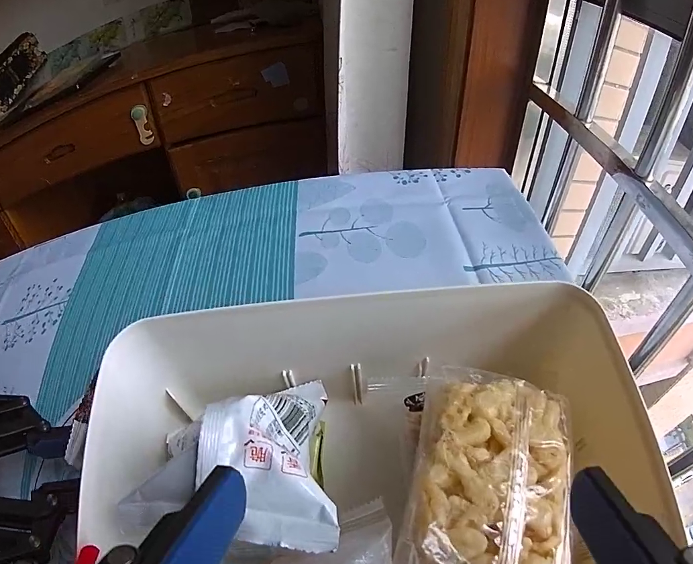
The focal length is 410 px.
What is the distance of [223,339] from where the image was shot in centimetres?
19.6

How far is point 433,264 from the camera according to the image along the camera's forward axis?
32.1cm

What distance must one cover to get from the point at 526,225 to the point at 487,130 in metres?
0.26

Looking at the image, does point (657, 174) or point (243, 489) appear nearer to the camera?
point (243, 489)

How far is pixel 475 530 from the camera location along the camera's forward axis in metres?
0.12

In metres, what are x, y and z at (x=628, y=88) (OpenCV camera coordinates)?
(0.429, -0.340, 0.496)

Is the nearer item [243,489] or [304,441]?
[243,489]

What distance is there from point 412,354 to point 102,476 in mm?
169

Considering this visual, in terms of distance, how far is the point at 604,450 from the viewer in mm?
157

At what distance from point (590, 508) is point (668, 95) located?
1.151 feet

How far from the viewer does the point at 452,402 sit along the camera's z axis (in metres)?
0.16

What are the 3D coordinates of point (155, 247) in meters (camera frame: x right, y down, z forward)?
(-0.185, -0.039, 0.366)

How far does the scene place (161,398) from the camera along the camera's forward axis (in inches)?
8.27

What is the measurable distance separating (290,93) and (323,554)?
78.1 centimetres

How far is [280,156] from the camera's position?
83.7cm

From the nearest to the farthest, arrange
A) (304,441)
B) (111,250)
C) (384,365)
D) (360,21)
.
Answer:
(304,441)
(384,365)
(111,250)
(360,21)

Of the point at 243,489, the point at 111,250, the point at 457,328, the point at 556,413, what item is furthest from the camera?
the point at 111,250

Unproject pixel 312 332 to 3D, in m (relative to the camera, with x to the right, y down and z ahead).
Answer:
(-0.016, 0.024, 0.198)

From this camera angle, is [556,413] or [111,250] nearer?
[556,413]

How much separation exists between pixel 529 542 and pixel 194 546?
111 mm

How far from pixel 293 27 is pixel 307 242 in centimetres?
60.6

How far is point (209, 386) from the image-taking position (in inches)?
8.80

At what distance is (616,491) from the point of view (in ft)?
0.24
